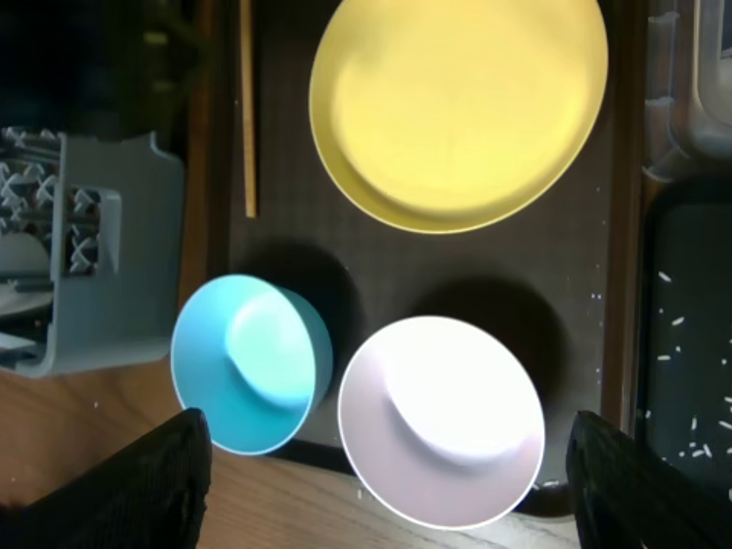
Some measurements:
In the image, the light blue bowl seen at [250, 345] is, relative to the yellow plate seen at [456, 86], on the left.
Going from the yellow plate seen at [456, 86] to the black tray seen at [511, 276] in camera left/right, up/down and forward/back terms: 1.3 inches right, 4.8 inches down and 0.4 inches back.
